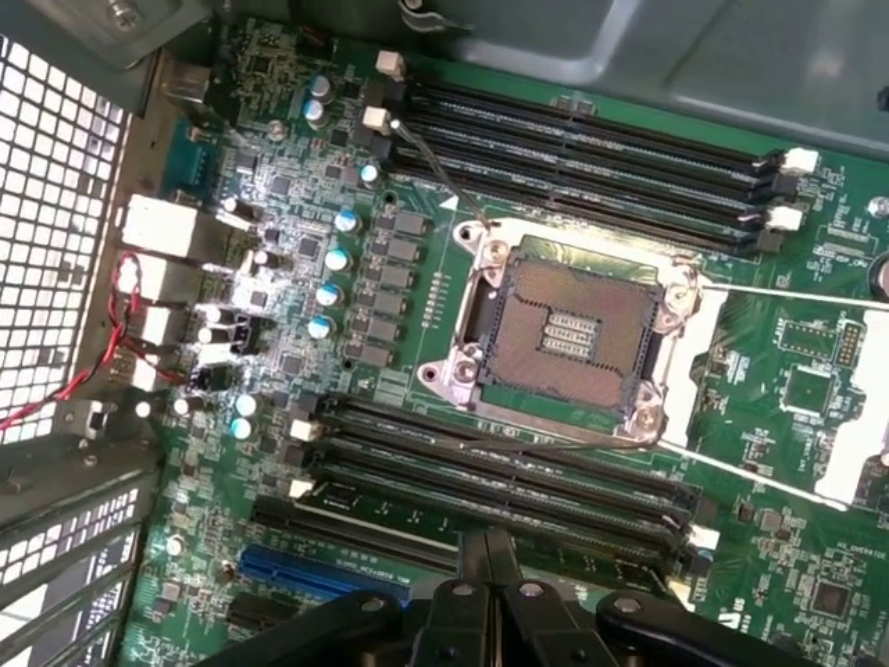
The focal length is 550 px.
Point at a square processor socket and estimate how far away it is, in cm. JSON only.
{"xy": [570, 339], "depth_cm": 20.9}
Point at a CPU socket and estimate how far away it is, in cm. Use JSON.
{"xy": [600, 336], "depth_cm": 20.7}
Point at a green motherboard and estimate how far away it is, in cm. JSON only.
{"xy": [775, 431], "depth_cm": 20.5}
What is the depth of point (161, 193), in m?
0.204
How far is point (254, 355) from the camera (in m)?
0.217
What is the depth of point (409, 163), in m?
0.208
